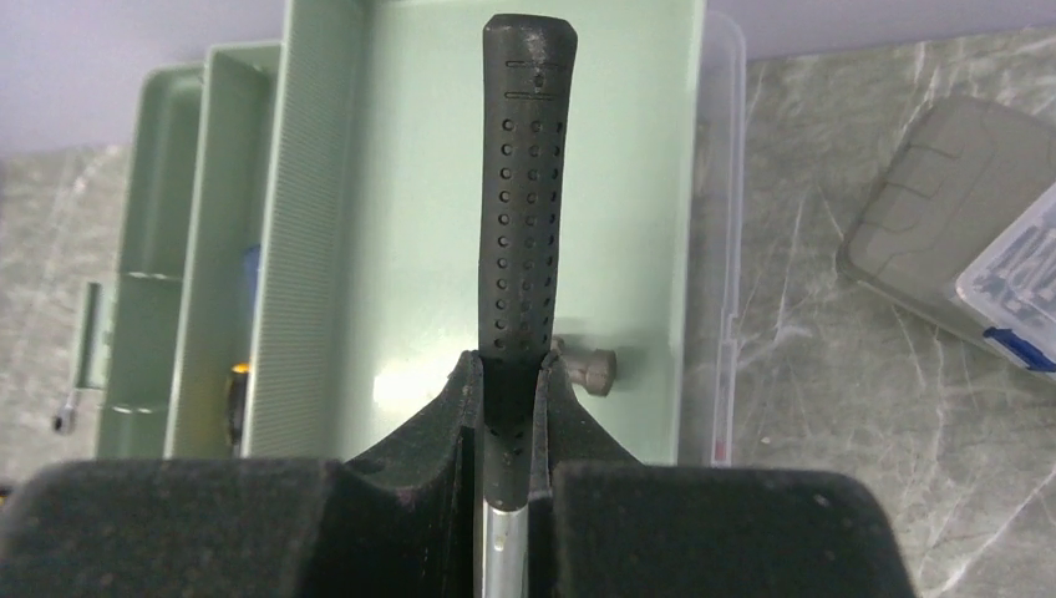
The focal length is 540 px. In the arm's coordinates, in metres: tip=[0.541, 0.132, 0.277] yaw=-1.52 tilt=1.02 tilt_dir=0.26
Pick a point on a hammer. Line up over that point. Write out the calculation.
Hammer: pixel (523, 187)
Going straight down, the gripper lands at: (571, 363)
Gap right in the image ≈ 0.016 m, after correcting for the viewing angle (in raw pixels, the point is left of the landing spot)
Gap up in the image ≈ 0.037 m
Image right, in the arm's axes = (cos(yaw), sin(yaw)) = (cos(-1.52), sin(-1.52)) = (0.051, -0.999)
Image up, in the arm's axes = (-sin(yaw), cos(yaw)) = (0.999, 0.051)
Move = gap right · image right + gap up · image up = 0.016 · (0.051, -0.999) + 0.037 · (0.999, 0.051) = (0.038, -0.014) m
Goal = tip + move = (0.541, 0.132) + (0.038, -0.014) = (0.579, 0.118) m
Length of the move = √(0.038² + (-0.014)²) = 0.040 m
Lined up to begin with (within 0.02 m)? 0.040 ≥ 0.02, so no
